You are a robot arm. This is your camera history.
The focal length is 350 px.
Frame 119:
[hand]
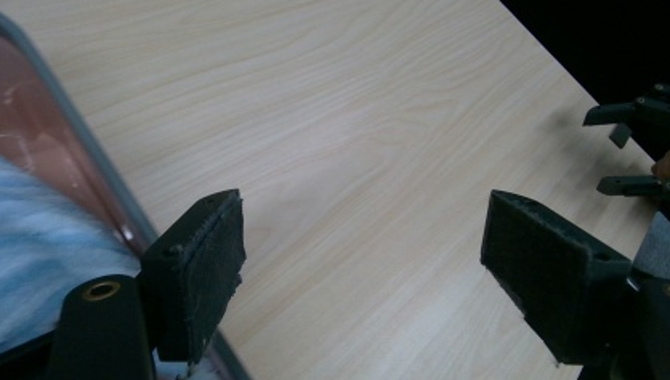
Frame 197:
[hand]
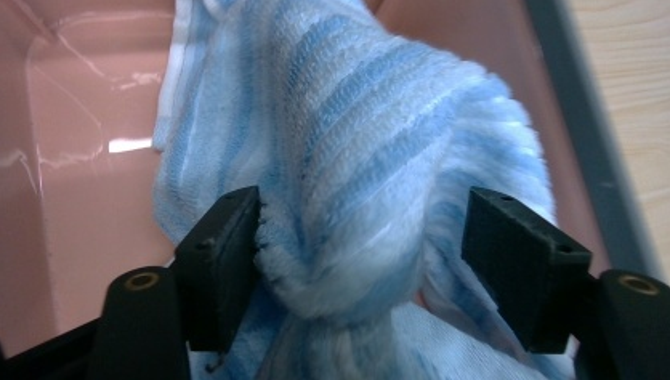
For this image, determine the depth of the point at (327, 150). 3.1 in
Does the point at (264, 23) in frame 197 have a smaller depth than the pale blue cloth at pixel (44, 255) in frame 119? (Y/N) Y
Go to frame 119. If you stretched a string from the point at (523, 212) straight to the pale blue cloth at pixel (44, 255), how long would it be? 6.4 in
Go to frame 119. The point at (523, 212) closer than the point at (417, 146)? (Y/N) Y
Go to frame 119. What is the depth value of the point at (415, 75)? 14.1 in
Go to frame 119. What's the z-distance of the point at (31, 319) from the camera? 5.4 in
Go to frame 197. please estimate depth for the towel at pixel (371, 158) 3.0 in
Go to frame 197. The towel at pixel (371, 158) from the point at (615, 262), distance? 3.6 in
